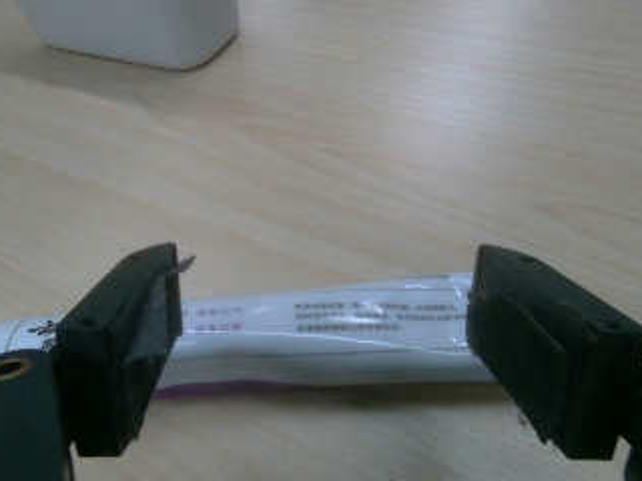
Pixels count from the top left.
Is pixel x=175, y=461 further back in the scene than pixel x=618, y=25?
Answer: No
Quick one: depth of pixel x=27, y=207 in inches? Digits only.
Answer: 8.0
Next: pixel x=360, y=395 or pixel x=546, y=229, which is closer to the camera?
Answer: pixel x=360, y=395
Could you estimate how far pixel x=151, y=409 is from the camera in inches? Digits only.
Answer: 5.6
